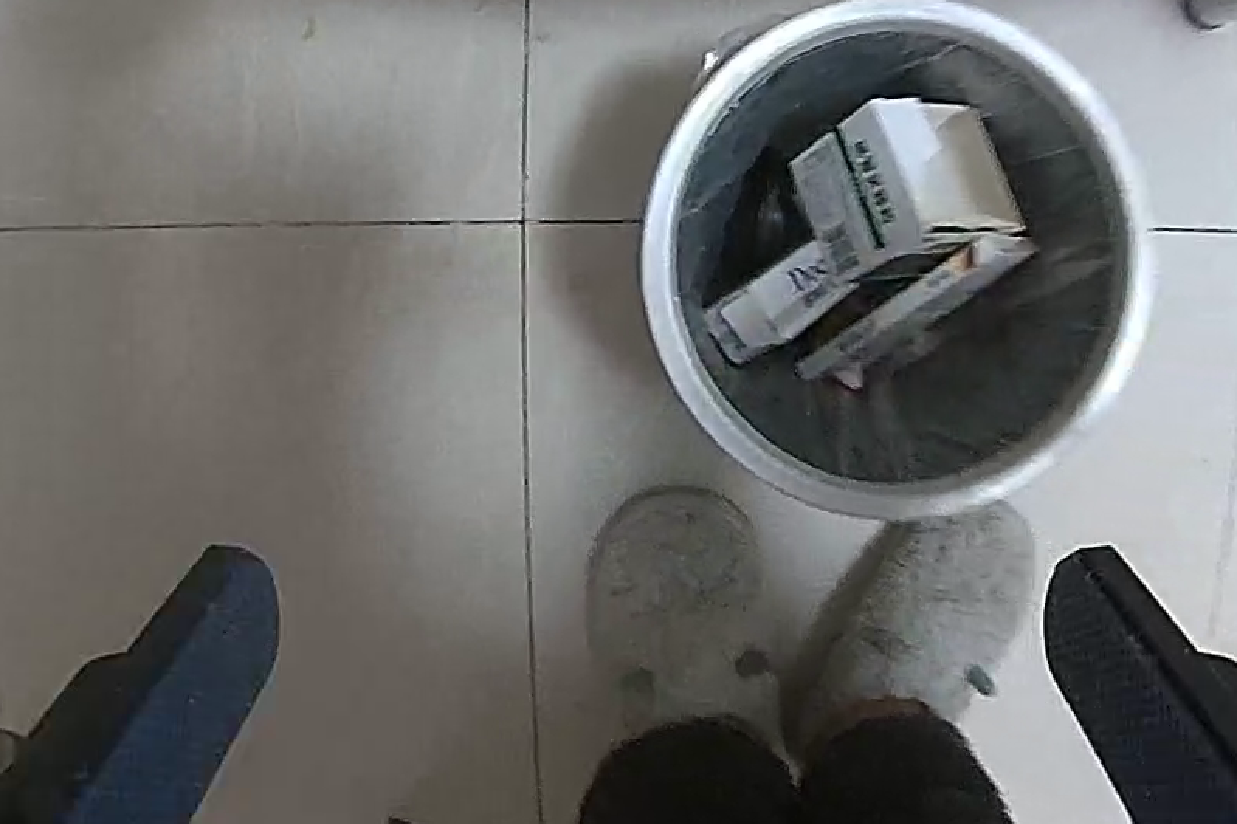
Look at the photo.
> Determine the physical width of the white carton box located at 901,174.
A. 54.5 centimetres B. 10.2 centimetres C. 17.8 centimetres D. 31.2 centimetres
B.
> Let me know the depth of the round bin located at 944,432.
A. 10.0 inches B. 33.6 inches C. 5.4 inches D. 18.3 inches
D.
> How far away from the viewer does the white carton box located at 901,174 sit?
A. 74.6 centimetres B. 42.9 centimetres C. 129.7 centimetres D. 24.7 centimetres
B.
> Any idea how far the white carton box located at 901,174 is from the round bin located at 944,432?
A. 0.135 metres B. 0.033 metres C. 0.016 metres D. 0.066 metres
A.
